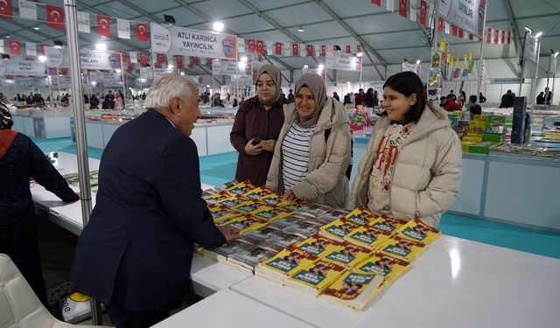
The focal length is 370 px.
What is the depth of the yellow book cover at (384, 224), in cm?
182.3
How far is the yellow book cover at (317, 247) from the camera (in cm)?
157.2
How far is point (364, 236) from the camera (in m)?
1.65
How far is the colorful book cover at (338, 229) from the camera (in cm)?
172.6
